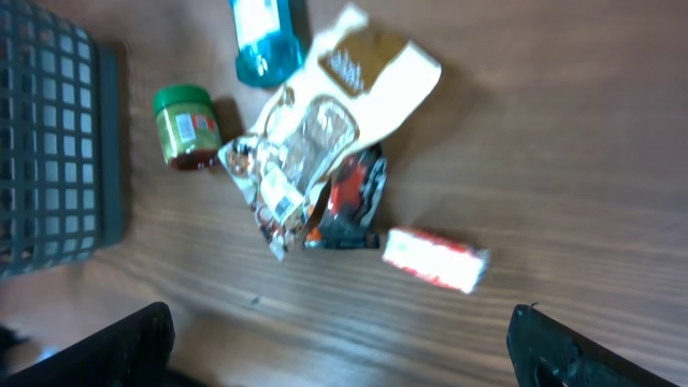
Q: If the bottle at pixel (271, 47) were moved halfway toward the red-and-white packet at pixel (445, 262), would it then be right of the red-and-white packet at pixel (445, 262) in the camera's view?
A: No.
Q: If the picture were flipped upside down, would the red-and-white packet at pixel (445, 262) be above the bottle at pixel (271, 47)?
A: Yes.
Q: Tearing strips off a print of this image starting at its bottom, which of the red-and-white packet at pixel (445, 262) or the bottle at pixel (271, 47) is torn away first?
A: The red-and-white packet.
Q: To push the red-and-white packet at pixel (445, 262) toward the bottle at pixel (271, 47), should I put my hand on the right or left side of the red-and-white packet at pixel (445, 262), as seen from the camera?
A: Right.
